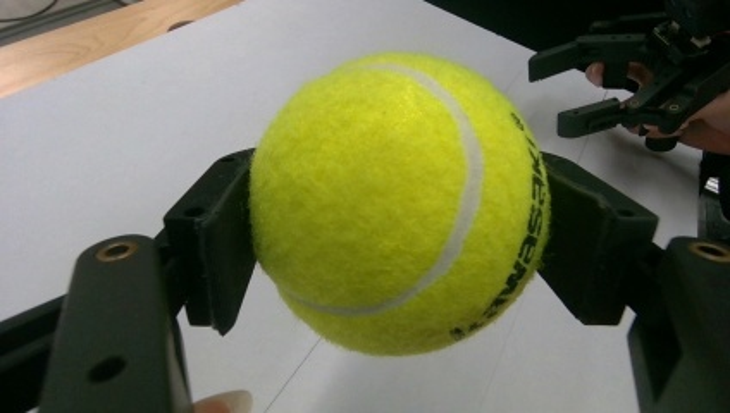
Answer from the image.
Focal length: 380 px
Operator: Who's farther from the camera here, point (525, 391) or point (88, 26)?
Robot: Point (88, 26).
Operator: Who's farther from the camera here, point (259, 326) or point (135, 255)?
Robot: Point (259, 326).
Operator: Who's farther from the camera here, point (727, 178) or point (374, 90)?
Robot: Point (727, 178).
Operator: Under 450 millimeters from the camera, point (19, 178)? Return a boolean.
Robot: True
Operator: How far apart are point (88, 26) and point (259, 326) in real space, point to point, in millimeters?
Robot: 386 millimeters.
